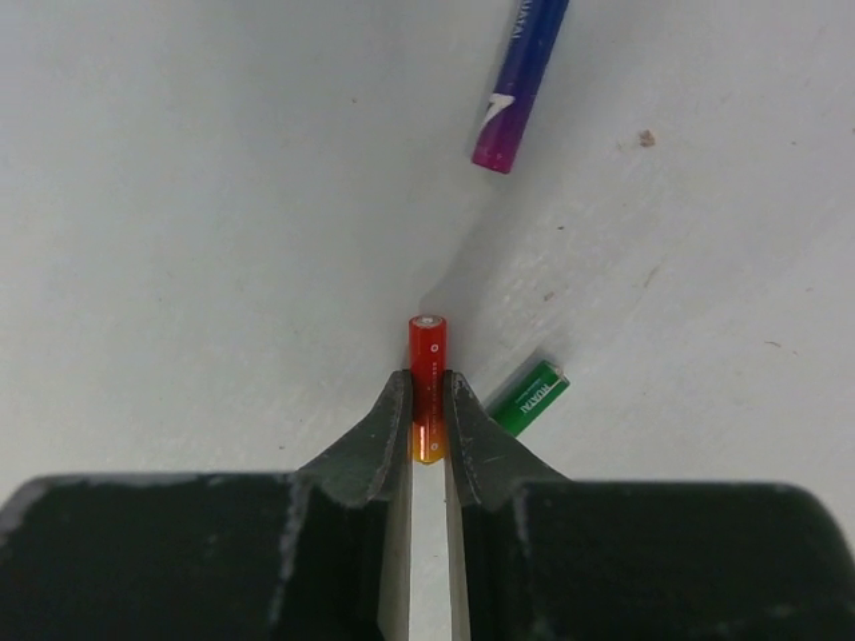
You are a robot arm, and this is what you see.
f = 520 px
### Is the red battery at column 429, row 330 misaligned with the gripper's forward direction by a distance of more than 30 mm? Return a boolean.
False

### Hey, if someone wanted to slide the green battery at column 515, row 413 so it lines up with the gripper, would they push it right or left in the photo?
Left

